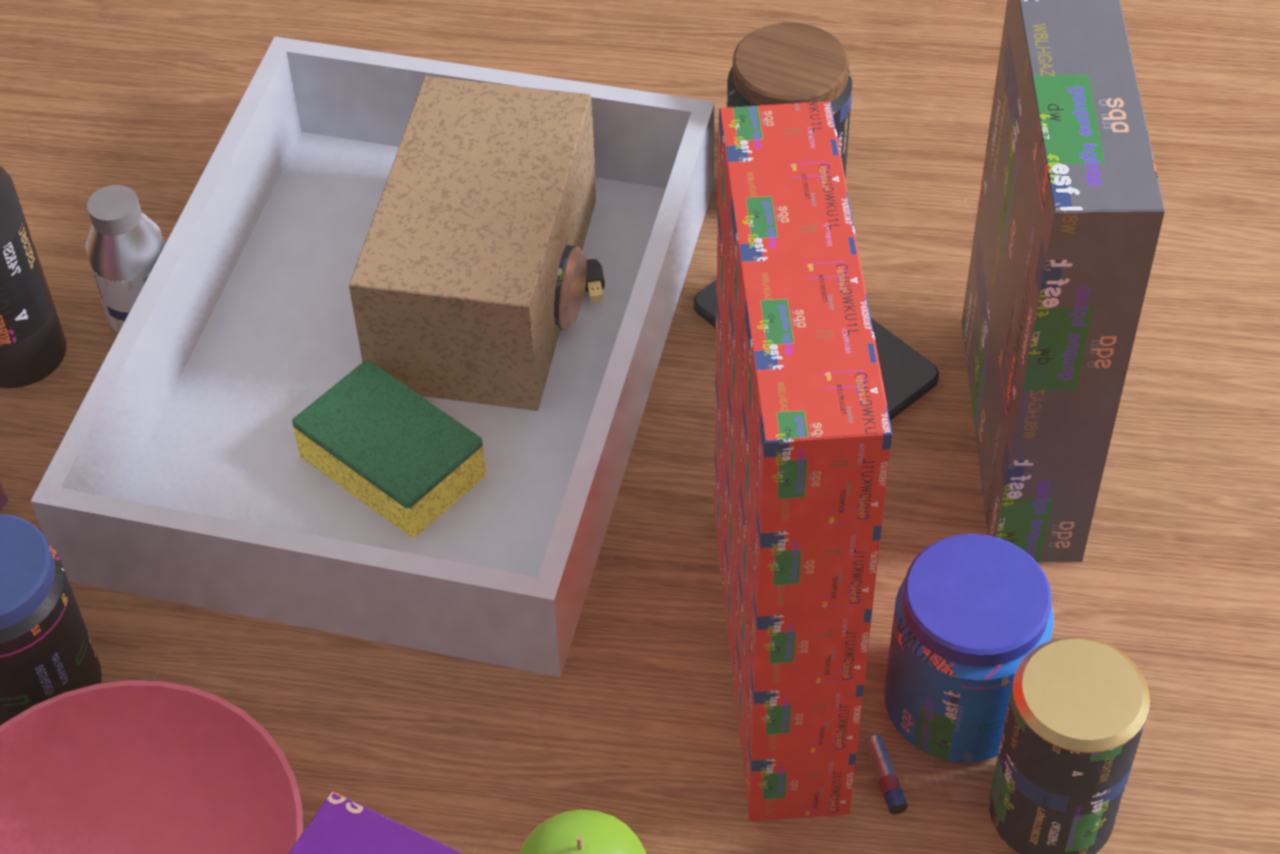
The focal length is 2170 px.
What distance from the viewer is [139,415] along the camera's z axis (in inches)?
51.16

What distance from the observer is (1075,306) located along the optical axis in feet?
3.56

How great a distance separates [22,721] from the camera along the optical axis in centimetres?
112.4

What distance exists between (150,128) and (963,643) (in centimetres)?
72.1

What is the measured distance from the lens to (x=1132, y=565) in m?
1.25

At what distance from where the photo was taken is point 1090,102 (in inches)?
42.58

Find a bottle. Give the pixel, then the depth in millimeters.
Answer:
[120,250], 1306 millimeters

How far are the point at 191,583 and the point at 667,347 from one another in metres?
0.33

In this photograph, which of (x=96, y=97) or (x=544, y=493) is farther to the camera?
(x=96, y=97)

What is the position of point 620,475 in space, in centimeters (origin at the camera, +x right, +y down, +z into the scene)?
(-1.2, 2.9, 129.0)

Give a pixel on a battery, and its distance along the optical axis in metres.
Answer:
[886,775], 1.155 metres

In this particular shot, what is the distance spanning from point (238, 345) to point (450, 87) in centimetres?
21.1

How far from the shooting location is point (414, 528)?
126.2 cm

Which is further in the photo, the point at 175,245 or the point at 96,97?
the point at 96,97

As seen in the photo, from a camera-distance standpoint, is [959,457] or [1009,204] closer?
[1009,204]

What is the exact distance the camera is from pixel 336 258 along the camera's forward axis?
55.73 inches

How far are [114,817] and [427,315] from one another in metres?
0.34

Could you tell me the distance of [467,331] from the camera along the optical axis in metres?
1.28

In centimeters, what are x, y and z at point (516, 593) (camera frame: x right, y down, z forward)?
(-6.6, 8.9, 115.6)
